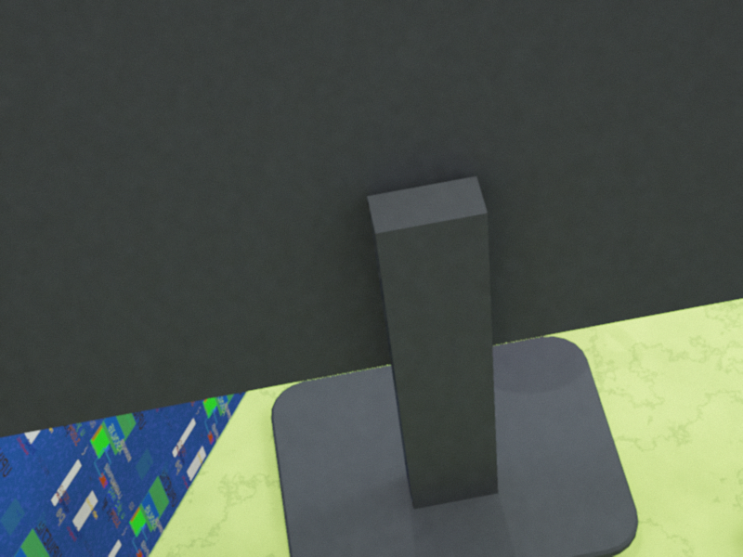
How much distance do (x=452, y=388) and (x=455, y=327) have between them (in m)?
0.057

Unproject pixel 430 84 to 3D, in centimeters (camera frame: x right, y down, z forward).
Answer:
(2.7, -8.9, 61.2)

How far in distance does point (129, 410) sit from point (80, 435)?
1.588ft

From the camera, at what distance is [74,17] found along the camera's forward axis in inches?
21.72

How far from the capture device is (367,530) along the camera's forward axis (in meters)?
0.847

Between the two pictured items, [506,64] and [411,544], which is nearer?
[506,64]

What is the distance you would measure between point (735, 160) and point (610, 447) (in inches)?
9.91

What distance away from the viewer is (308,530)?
85.1cm

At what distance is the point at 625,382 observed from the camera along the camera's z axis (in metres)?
0.911

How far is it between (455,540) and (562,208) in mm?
251

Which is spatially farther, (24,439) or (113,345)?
(24,439)

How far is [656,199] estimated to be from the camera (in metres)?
0.700

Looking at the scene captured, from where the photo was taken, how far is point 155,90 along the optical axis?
58.9 centimetres

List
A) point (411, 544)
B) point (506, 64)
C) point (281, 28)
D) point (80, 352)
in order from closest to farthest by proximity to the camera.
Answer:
point (281, 28)
point (506, 64)
point (80, 352)
point (411, 544)

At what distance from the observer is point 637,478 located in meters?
0.864

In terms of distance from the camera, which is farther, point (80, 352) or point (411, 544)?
point (411, 544)

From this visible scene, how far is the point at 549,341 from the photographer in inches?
36.46

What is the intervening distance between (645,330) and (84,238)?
1.445 feet

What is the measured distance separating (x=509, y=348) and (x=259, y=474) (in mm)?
192

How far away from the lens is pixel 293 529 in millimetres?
853

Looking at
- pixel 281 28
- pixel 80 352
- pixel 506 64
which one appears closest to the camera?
pixel 281 28

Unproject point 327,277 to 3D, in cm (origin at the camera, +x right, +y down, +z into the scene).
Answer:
(-2.3, -0.1, 70.5)

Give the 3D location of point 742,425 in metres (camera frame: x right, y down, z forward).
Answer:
(0.244, 0.097, 0.881)
